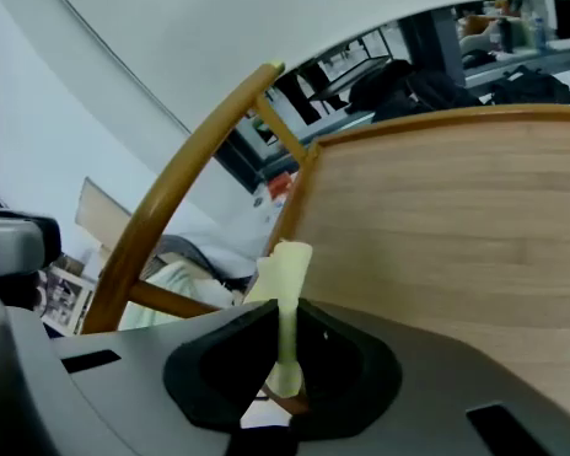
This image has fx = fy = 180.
**what depth is the surface at (348,191) at
Give it in centimeters. Return JSON.**
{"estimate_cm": 19.0}

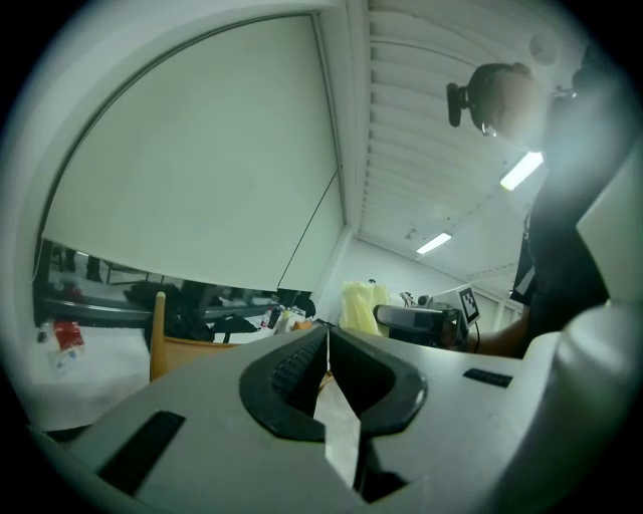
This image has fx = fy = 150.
**what depth is the surface at (271,297) at
Give it in centimeters. Return JSON.**
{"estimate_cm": 234.2}

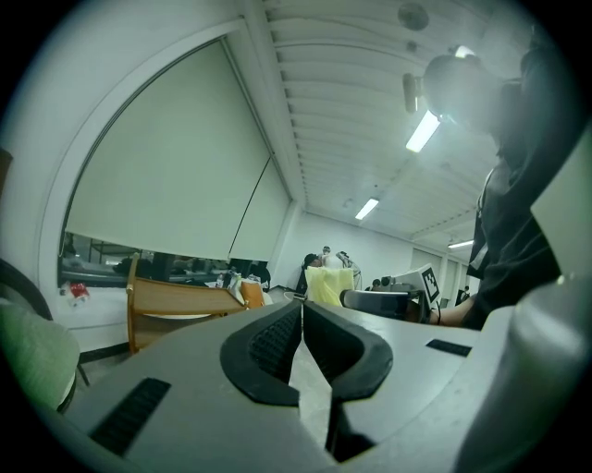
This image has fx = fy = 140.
**what depth is the surface at (180,253) at
Give it in centimeters. Return JSON.**
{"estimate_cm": 104.7}

